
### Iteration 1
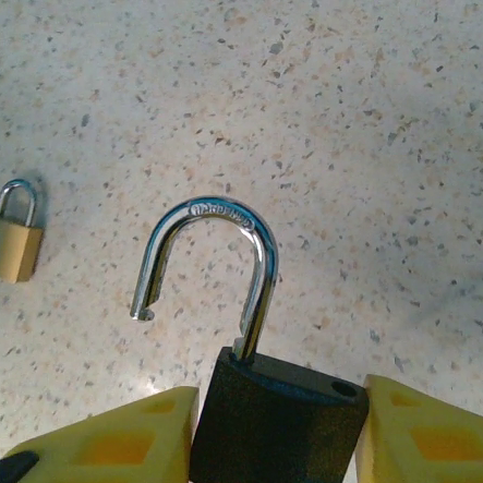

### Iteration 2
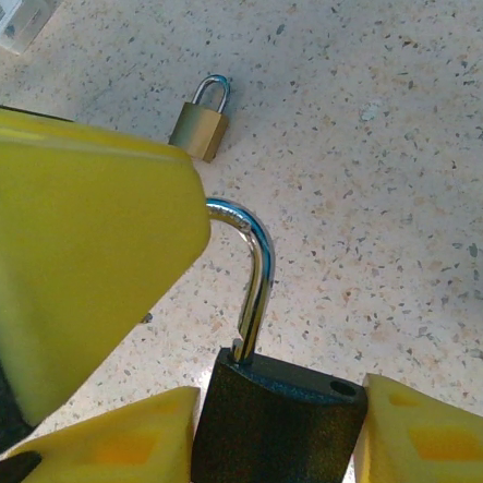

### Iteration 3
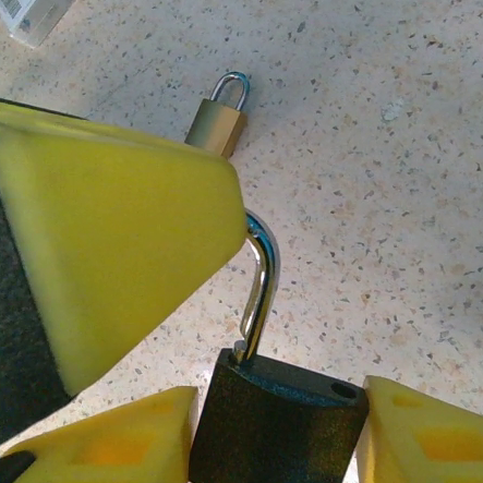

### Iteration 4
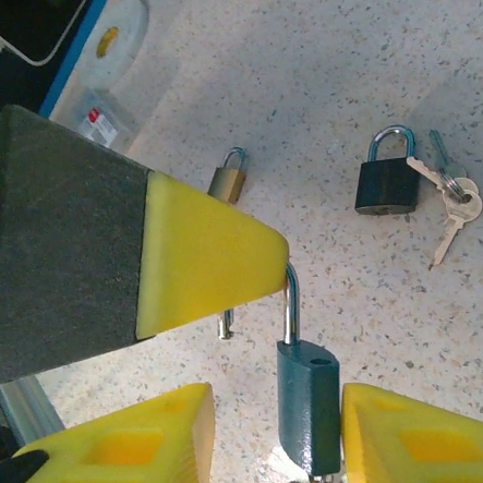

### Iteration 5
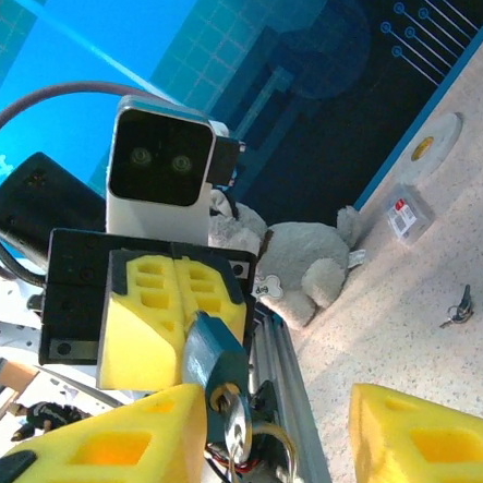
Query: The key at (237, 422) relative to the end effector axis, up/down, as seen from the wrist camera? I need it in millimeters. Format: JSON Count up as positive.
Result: {"up_mm": -8}
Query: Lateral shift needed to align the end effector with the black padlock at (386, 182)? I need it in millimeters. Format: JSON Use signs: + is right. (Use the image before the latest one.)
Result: {"right_mm": 59}
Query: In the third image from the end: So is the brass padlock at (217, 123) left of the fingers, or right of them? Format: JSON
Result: {"estimate": "left"}
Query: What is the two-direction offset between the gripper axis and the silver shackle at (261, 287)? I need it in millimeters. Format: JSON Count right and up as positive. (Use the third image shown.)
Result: {"right_mm": -3, "up_mm": 26}
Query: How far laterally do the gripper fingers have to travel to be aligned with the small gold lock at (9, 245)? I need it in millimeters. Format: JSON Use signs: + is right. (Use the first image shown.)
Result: {"right_mm": -111}
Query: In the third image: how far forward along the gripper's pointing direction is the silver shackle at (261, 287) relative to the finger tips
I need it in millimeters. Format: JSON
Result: {"estimate_mm": 7}
